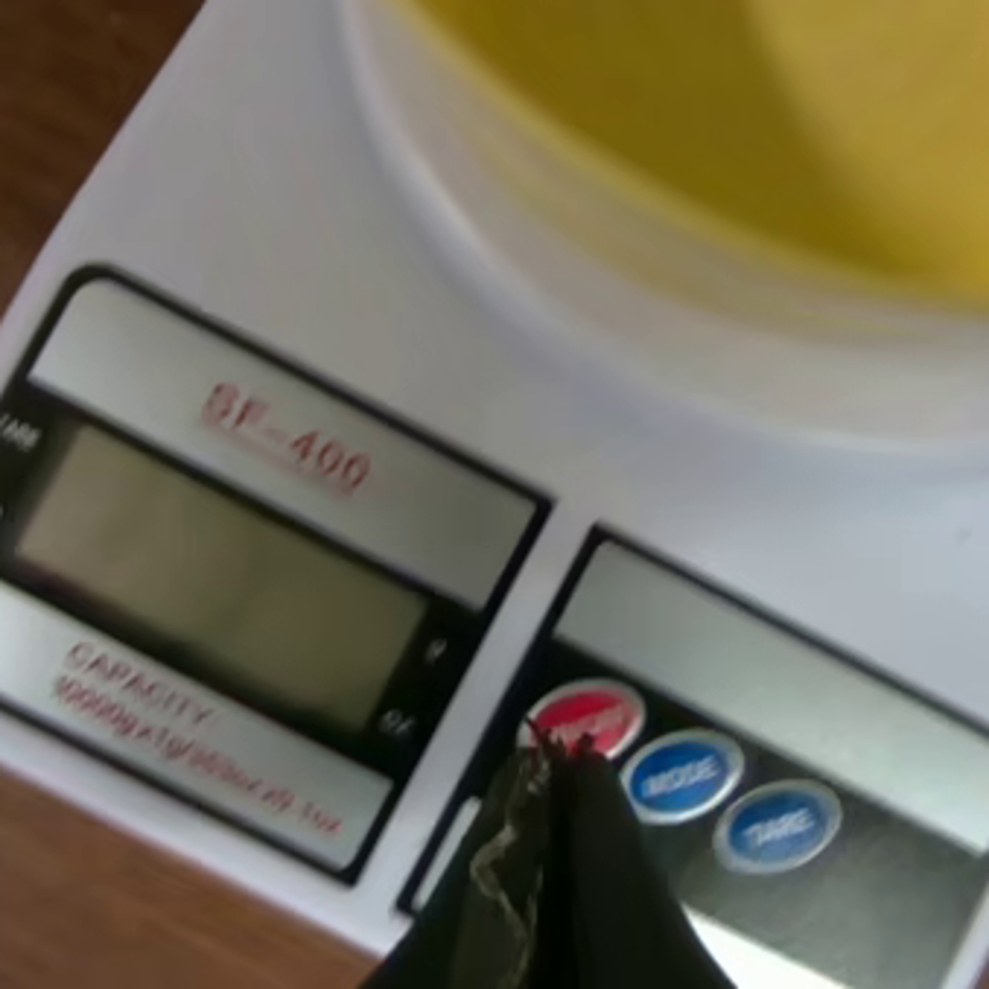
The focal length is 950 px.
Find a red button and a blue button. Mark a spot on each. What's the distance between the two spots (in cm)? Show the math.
Red button: at (590, 710), depth ≈ 12.2 cm
Blue button: at (681, 774), depth ≈ 12.2 cm
Difference across the image ≈ 1.4 cm
Depth difference = 12.2 − 12.2 = 0.0 cm
Distance = √(difference across the image² + depth difference²) = √(1.4² + 0.0²) = 1.4 cm
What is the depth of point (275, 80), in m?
0.125
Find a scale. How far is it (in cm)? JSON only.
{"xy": [304, 535], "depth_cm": 12.1}
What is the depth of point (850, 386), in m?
0.114
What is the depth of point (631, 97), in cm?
11.1
